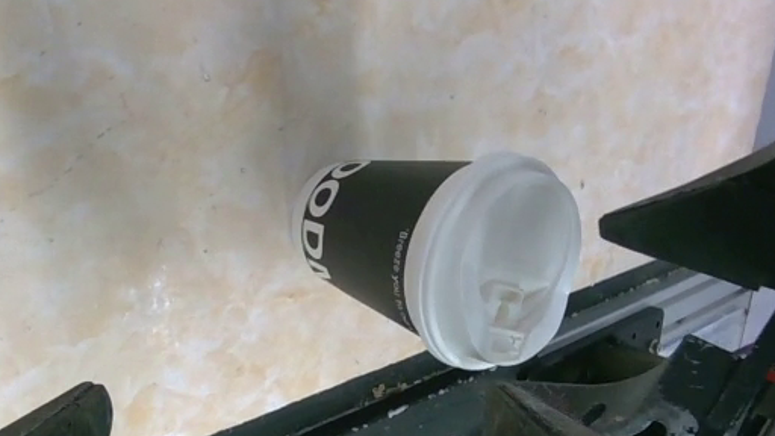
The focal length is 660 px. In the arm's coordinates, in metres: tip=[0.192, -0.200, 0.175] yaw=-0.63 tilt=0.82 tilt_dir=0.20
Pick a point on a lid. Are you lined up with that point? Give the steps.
Lid: pixel (494, 249)
Spot straight below the gripper: (67, 269)
Gap right in the image ≈ 0.129 m
Gap up in the image ≈ 0.013 m
Image right, in the arm's axes = (cos(yaw), sin(yaw)) = (cos(-0.63), sin(-0.63)) = (0.808, -0.589)
Image up, in the arm's axes = (-sin(yaw), cos(yaw)) = (0.589, 0.808)
Move = gap right · image right + gap up · image up = 0.129 · (0.808, -0.589) + 0.013 · (0.589, 0.808) = (0.112, -0.065) m
New position = tip + move = (0.192, -0.200) + (0.112, -0.065) = (0.304, -0.265) m
Distance to move = √(0.112² + (-0.065)²) = 0.129 m
Lined up (within 0.02 m)? 0.129 ≥ 0.02, so no
